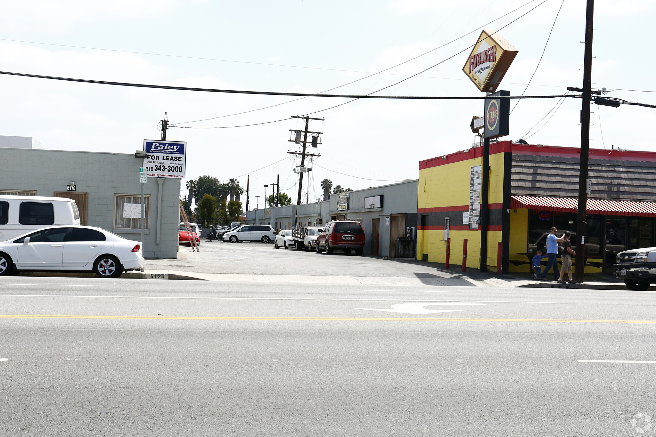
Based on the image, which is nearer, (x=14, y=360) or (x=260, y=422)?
(x=260, y=422)

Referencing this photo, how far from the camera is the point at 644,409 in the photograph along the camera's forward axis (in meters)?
4.90

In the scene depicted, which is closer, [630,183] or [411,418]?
[411,418]

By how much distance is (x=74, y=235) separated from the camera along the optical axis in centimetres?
1488

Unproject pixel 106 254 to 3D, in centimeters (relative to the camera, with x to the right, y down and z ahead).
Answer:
(-592, 96, 1508)

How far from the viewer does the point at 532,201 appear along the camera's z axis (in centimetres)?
2019

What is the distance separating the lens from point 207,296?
11.2m

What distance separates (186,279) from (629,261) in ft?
44.4

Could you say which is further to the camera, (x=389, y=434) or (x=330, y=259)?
(x=330, y=259)

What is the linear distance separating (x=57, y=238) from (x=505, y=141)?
1535cm

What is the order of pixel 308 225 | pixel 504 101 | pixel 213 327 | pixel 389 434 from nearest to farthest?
pixel 389 434 → pixel 213 327 → pixel 504 101 → pixel 308 225

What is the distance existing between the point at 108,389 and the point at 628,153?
2270 cm

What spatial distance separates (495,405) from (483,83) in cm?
1854

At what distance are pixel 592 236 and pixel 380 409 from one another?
65.5 feet

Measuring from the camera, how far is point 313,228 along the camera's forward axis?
125 ft

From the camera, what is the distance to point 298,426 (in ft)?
14.0

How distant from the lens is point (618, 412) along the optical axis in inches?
190

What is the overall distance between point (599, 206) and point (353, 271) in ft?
31.0

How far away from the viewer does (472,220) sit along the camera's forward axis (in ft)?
74.0

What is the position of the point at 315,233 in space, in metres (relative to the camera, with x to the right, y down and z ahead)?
(-0.86, 1.00, 37.59)

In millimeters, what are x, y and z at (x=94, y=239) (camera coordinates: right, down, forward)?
(-6216, 570, 15000)

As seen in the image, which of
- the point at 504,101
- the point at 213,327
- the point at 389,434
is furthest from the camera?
the point at 504,101

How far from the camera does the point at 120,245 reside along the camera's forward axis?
49.7ft
